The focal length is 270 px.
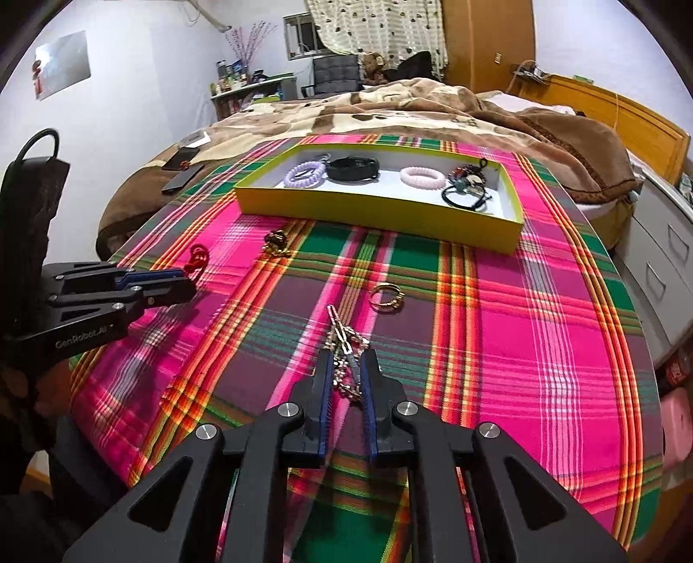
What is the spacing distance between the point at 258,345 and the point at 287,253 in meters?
0.088

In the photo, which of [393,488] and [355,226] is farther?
[355,226]

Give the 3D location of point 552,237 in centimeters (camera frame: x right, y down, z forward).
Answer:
(21.3, -5.5, 20.8)

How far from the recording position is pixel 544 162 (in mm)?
506

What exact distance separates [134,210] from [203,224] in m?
0.522

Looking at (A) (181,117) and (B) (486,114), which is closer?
(B) (486,114)

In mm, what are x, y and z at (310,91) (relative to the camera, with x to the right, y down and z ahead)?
(-332, -1948, 2052)

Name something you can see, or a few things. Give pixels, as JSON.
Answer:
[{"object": "gold ring", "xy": [386, 298]}, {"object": "silver chain", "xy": [344, 347]}]

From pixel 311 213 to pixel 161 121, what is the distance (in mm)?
2088

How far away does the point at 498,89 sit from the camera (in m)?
1.291

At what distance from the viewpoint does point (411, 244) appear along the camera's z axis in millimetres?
211

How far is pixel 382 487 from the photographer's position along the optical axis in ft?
0.315

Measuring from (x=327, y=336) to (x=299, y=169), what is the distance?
0.815 ft

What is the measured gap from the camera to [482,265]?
18.8 centimetres

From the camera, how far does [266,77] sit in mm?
1896

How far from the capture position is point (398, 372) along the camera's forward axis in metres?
0.138

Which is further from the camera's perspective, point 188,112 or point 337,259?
point 188,112

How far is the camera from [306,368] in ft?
0.474
